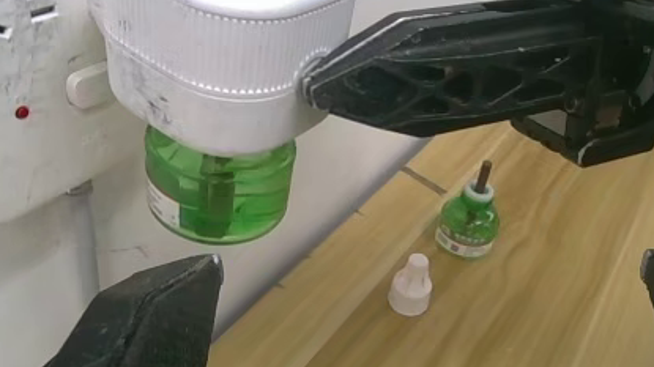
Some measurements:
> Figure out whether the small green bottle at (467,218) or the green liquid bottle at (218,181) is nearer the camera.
the green liquid bottle
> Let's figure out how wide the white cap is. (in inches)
1.0 inches
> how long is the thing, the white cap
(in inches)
1.7 inches
